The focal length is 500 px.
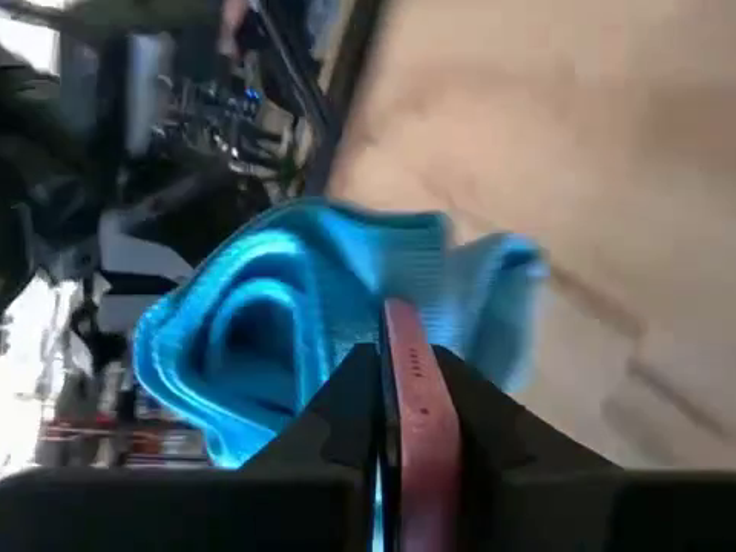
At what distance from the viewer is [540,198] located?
26.3 centimetres

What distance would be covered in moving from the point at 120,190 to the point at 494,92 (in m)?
0.236

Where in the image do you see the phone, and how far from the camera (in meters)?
(411, 402), 0.074 meters

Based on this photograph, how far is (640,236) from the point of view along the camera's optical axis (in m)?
0.207

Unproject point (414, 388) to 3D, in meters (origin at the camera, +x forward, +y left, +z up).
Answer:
(0.079, -0.007, -0.018)

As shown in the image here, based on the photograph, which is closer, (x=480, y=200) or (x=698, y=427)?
(x=698, y=427)

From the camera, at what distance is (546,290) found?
24.8cm

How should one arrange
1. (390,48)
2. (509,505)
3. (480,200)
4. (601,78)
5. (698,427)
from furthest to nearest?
(390,48), (480,200), (601,78), (698,427), (509,505)

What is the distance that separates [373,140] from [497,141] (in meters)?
0.216

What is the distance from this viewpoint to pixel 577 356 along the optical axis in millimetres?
225

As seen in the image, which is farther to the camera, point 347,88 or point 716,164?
point 347,88

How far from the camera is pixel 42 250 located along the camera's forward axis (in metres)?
0.187

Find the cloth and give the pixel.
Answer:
(270, 328)

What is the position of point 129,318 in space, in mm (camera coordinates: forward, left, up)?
(199, 97, -17)

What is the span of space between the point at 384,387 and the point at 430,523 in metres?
0.024

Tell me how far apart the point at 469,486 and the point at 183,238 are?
0.164 m

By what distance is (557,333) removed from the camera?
0.237 metres

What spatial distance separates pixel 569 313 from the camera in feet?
0.763

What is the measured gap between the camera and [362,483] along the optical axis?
3.4cm
